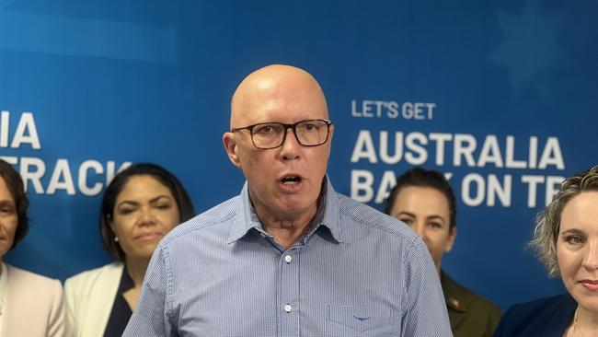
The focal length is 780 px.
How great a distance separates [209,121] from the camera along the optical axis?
3.61 meters

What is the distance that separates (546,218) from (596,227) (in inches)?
9.6

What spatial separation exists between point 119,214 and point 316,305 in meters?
1.62

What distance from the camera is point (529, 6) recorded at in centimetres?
381

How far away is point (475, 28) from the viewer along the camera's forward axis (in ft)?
12.4

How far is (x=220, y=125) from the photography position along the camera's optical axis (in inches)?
143

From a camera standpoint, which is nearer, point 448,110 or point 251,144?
point 251,144

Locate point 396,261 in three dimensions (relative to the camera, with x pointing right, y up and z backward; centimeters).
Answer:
(26, -25, -211)

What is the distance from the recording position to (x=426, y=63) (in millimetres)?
3760

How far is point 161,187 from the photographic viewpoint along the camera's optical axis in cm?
348

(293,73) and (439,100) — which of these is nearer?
(293,73)

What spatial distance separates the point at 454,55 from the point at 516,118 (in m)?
0.43

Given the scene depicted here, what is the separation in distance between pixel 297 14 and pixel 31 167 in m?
1.39

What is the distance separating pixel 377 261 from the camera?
6.97 ft

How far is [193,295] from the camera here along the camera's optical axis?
209 centimetres

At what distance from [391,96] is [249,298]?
189cm

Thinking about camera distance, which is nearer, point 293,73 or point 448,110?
point 293,73

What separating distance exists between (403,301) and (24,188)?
1984 millimetres

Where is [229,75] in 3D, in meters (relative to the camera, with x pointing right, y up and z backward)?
(-0.32, 0.43, -3.63)

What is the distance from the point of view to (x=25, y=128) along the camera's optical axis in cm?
345

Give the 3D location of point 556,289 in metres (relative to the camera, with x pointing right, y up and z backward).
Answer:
(1.29, -0.61, -3.93)
